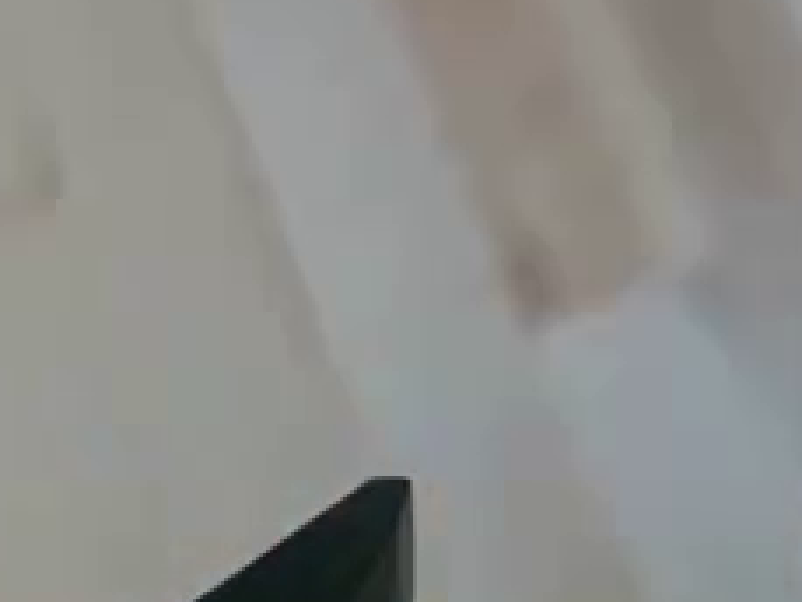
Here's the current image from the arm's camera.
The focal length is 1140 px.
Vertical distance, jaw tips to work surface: 13.0 cm
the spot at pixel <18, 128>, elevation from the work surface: 0.0 cm
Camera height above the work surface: 24.1 cm
